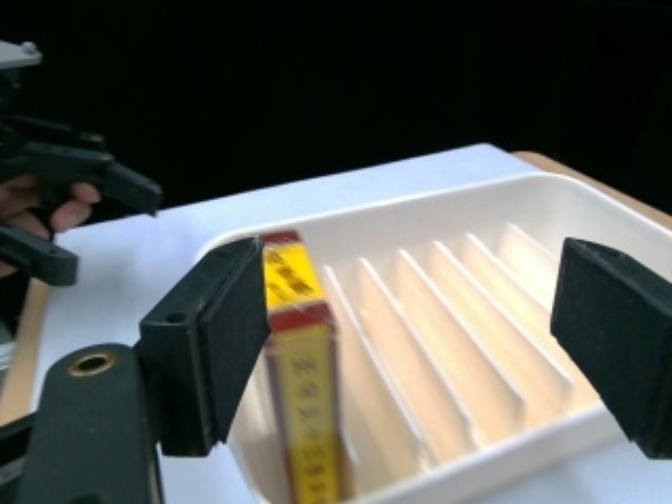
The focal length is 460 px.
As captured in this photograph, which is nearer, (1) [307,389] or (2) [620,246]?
(1) [307,389]

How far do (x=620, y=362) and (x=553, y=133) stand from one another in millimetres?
1494

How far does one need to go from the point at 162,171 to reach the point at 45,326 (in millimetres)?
807

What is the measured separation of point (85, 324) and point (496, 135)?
128.8 centimetres

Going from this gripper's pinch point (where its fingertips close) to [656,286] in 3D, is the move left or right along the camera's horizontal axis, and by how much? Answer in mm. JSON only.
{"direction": "right", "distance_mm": 38}

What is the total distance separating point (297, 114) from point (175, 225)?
2.444 feet

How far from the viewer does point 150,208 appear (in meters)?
0.313

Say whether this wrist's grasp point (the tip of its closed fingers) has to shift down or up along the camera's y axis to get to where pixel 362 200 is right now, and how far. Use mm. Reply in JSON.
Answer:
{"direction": "up", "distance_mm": 58}

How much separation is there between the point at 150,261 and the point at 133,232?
59 mm

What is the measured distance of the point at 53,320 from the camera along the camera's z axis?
1.119ft

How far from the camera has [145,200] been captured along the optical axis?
1.016 ft

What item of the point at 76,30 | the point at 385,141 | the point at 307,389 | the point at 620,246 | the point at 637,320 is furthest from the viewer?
the point at 385,141

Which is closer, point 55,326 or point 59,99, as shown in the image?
point 55,326

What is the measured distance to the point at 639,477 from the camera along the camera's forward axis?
0.697 feet

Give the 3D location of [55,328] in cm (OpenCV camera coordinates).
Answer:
(-19.5, 5.4, 33.4)

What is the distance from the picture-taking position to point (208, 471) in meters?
0.236

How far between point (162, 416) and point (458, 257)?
0.249m

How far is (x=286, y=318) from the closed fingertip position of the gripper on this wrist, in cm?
4.7

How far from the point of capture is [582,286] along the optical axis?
0.299 feet

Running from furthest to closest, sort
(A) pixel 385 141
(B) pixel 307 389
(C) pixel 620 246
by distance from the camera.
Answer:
1. (A) pixel 385 141
2. (C) pixel 620 246
3. (B) pixel 307 389

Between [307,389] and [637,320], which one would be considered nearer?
[637,320]

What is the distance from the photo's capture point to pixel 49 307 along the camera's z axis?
0.354 meters

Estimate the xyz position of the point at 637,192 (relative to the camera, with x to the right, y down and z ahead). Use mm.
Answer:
(898, -179, 1287)

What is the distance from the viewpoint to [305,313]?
14.3 centimetres

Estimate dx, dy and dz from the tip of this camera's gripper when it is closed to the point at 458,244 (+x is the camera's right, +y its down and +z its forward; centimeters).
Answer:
(6.3, -1.1, 18.2)

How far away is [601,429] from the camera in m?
0.206

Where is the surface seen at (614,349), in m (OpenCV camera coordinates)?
(0.051, 0.018, 0.080)
